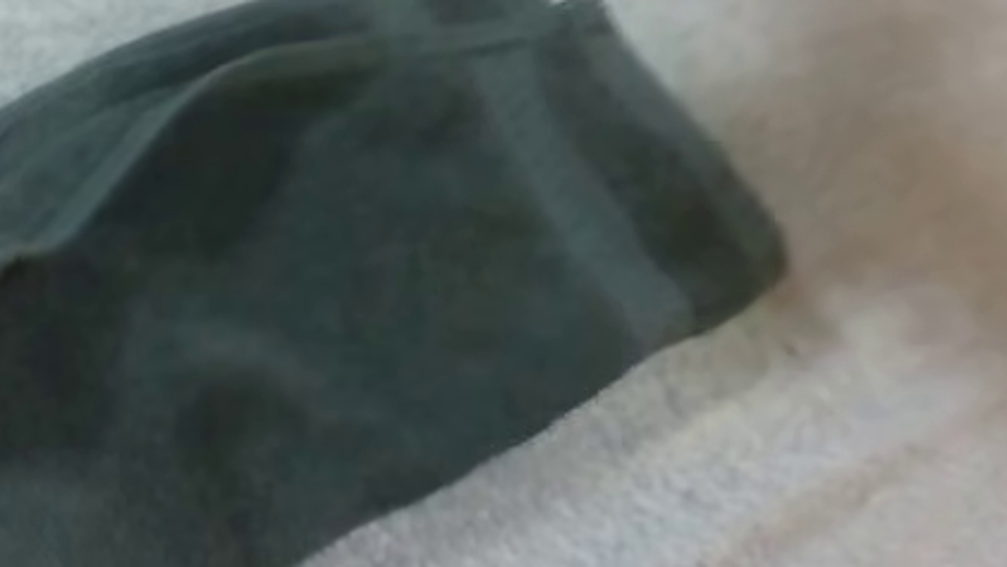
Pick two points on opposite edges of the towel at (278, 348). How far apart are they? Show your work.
True size: about 12.7 cm
Endpoints: (100, 58), (381, 514)
Size in pixels = sqrt((381 - 100)^2 + (514 - 58)^2) = 536 px
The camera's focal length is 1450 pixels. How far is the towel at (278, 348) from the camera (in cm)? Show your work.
Distance = focal length * true size / size in pixels = 1450 * 12.7 / 536 = 34.4 cm
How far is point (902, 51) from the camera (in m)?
0.540
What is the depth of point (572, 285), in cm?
39.4
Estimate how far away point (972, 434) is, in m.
0.468
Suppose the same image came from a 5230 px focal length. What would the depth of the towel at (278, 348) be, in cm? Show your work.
Distance = focal length * true size / size in pixels = 5230 * 12.7 / 536 = 123.9 cm
